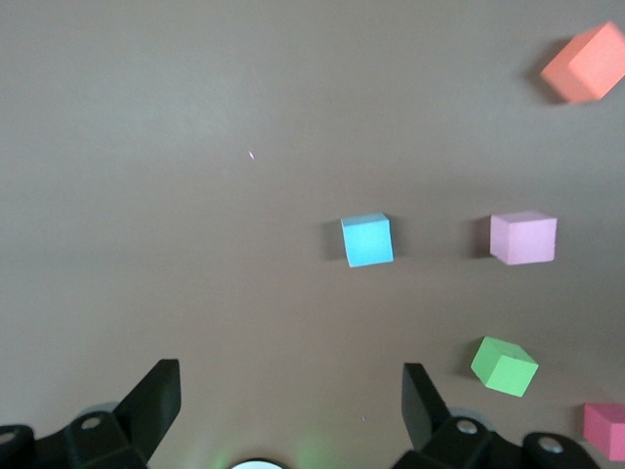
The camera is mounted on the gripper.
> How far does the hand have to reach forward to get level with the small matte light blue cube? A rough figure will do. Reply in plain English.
Along the tool axis, the small matte light blue cube sits beyond the tool tip by 35 cm.
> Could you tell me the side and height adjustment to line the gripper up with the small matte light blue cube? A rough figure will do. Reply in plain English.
To center the small matte light blue cube on the tool axis, the gripper moves 8 cm right and 4 cm up.
